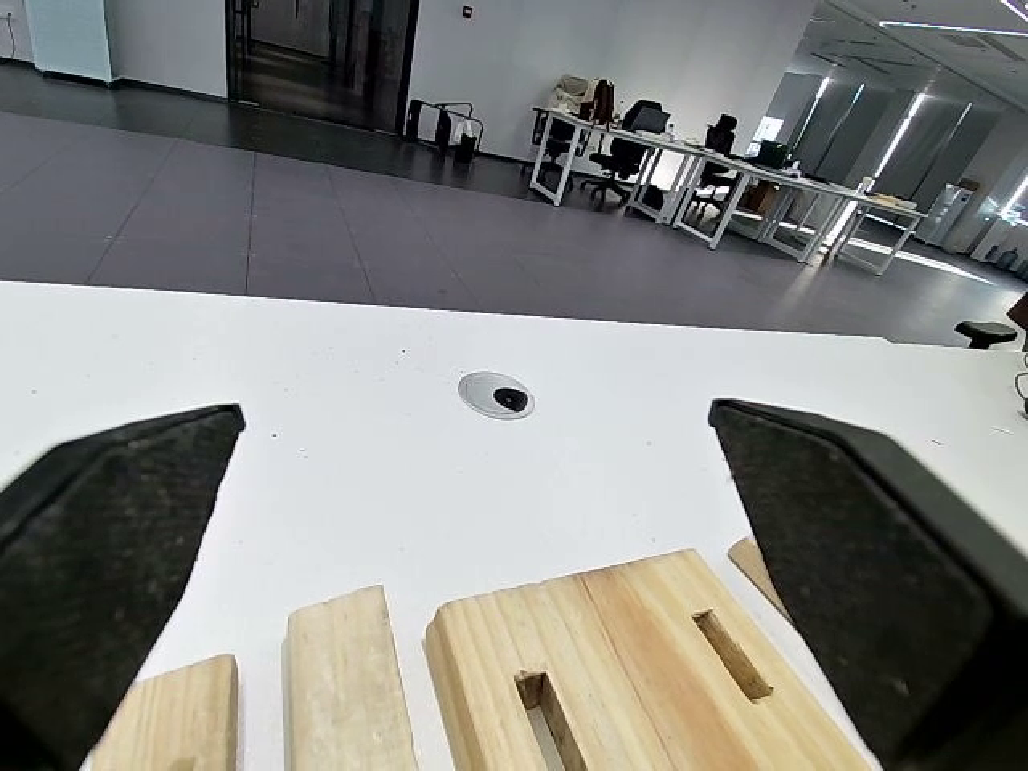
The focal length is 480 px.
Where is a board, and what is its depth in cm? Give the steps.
Position in the image: (648, 673)
Edge pixels: (429, 660), (783, 660)
Apparent size = 783 - 429 = 354 px
Physical size ≈ 14.6 cm
Distance from the camera = focal length × physical size / apparent size = 480 × 14.6 / 354 = 19.8 cm
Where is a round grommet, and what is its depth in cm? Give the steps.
Position in the image: (493, 394)
Edge pixels: (458, 386), (534, 405)
Apparent size = √((534 - 458)² + (405 - 386)²) = 78 px
Physical size ≈ 6.1 cm
Distance from the camera = focal length × physical size / apparent size = 480 × 6.1 / 78 = 37.5 cm
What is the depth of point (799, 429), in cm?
7.2
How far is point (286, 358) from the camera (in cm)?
34.6
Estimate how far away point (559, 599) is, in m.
0.204
